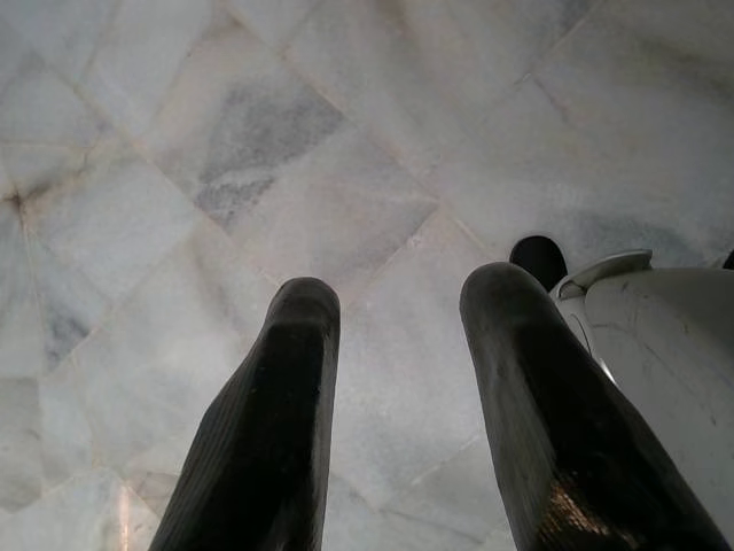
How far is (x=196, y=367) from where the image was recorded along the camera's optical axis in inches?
28.13

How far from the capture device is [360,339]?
0.652m

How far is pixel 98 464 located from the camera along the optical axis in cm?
77.8

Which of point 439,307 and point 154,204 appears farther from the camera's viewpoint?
point 154,204

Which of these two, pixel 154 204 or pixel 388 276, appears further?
pixel 154 204

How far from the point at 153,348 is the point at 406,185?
46.6cm

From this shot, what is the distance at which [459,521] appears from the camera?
0.641 meters

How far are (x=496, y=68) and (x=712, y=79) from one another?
246 mm

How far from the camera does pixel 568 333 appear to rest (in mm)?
76

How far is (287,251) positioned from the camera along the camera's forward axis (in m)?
0.665

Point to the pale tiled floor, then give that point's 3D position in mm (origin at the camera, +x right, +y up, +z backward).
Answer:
[171, 171], at (-298, 154, -695)

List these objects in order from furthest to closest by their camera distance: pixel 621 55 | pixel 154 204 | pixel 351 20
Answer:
pixel 154 204
pixel 351 20
pixel 621 55

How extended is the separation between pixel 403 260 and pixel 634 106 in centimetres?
33.7

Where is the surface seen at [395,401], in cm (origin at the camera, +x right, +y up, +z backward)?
(3.3, -17.5, -64.8)

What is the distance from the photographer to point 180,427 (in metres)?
0.731

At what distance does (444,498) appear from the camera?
64.3 cm

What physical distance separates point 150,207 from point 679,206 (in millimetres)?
721

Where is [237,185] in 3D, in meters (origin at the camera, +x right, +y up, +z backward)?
(-0.192, 0.129, -0.673)
